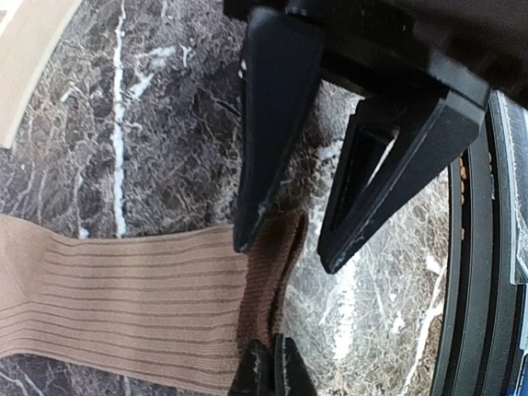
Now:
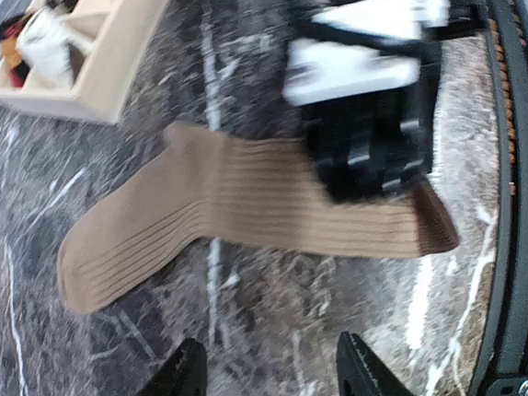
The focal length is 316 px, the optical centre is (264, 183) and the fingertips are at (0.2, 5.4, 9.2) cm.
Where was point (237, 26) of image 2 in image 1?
[155, 34]
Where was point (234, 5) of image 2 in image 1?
[154, 8]
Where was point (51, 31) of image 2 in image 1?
out of view
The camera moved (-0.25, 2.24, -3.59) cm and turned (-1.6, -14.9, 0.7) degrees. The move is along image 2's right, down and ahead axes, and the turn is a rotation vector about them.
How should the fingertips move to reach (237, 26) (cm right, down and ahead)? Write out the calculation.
Same point in image 1: (155, 34)
Lens distortion: too large to triangulate
Depth ≈ 23.7 cm
Right of the camera ≈ -2.2 cm
Down from the camera ≈ -12.9 cm
From the fingertips = (right, down, depth) - fingertips = (-2.2, -12.9, 23.7) - (0.2, 5.4, 9.2) = (-2.4, -18.3, 14.5) cm
Would closing now pinch that exact spot? no
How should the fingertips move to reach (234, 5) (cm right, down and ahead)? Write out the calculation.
Same point in image 1: (154, 8)
Lens distortion: too large to triangulate
Depth ≈ 24.3 cm
Right of the camera ≈ -2.6 cm
Down from the camera ≈ -15.4 cm
From the fingertips = (right, down, depth) - fingertips = (-2.6, -15.4, 24.3) - (0.2, 5.4, 9.2) = (-2.8, -20.8, 15.1) cm
Would closing now pinch that exact spot? no
